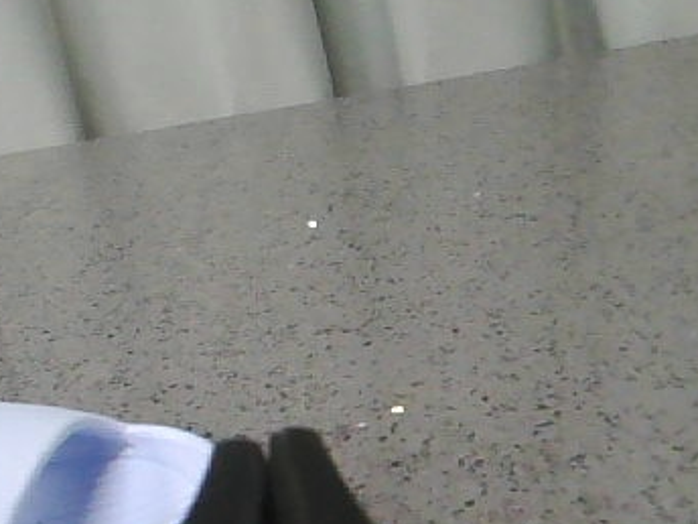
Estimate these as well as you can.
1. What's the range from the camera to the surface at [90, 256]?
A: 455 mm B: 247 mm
A
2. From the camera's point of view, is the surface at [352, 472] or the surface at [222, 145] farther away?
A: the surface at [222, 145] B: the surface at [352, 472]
A
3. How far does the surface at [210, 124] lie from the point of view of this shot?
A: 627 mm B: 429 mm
A
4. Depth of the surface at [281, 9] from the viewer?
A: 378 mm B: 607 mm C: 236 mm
B
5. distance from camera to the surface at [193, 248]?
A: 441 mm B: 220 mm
A
